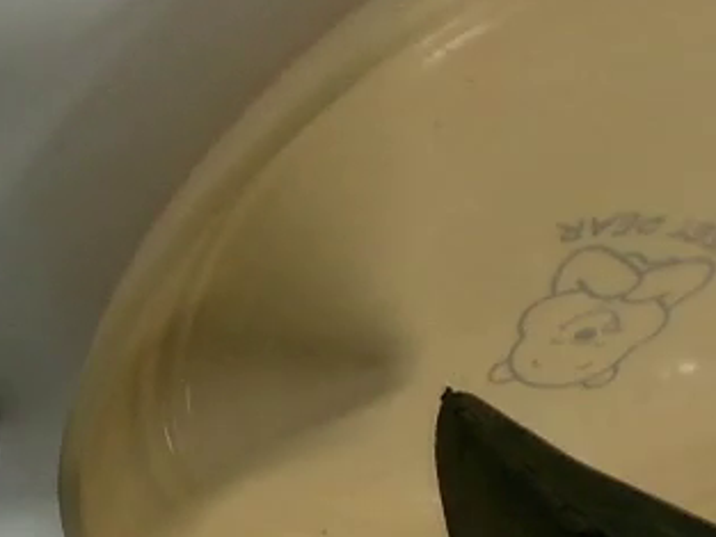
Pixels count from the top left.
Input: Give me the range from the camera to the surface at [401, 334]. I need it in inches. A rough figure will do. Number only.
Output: 6
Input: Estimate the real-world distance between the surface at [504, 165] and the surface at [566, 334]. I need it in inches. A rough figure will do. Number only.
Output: 2
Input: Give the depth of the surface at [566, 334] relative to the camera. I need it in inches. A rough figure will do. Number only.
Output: 7
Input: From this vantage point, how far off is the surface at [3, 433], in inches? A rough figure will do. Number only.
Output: 6
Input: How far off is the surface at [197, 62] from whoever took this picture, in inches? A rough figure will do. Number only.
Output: 4
